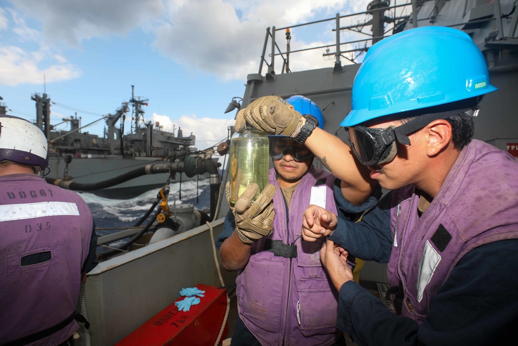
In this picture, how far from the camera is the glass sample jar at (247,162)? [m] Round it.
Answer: 0.79
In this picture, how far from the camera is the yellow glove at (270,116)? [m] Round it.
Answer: 0.72
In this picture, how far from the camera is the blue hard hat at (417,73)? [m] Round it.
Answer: 0.62
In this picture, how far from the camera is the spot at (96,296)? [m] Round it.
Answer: 1.10
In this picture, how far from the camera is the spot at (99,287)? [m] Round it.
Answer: 1.10
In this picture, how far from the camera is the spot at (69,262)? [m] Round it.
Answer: 0.89
